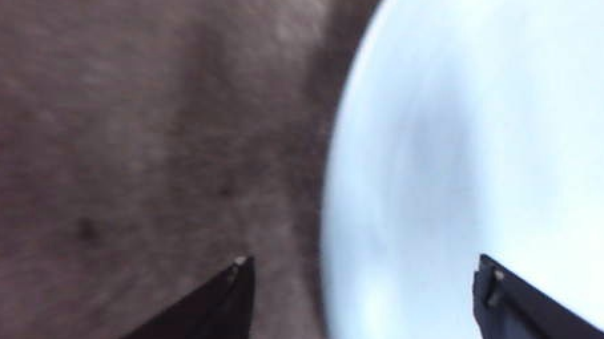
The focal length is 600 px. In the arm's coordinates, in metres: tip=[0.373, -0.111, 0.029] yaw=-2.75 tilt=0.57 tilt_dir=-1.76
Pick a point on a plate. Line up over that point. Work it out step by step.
Plate: at (567, 141)
Where the gripper would land: (352, 274)
Gap right in the image ≈ 0.064 m
Gap up in the image ≈ 0.034 m
Image right, in the arm's axes = (cos(yaw), sin(yaw)) = (cos(-2.75), sin(-2.75)) = (-0.924, -0.382)
Image up, in the arm's axes = (-sin(yaw), cos(yaw)) = (0.382, -0.924)
Move = gap right × image right + gap up × image up = 0.064 × (-0.924, -0.382) + 0.034 × (0.382, -0.924) = (-0.046, -0.056) m
New position = tip + move = (0.373, -0.111) + (-0.046, -0.056) = (0.327, -0.167) m
Length of the move = √((-0.046)² + (-0.056)²) = 0.072 m
Lined up to begin with (within 0.02 m)? 0.072 ≥ 0.02, so no
